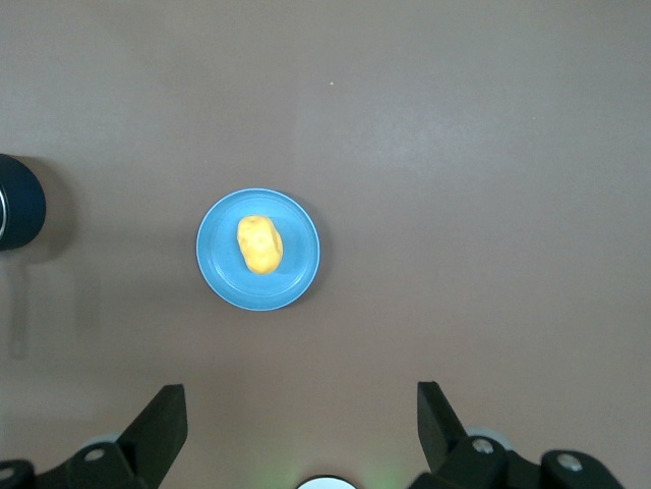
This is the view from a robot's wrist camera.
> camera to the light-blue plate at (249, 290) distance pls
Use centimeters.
Looks like 65.1 cm.
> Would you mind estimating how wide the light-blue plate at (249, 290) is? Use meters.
Something like 0.198 m.
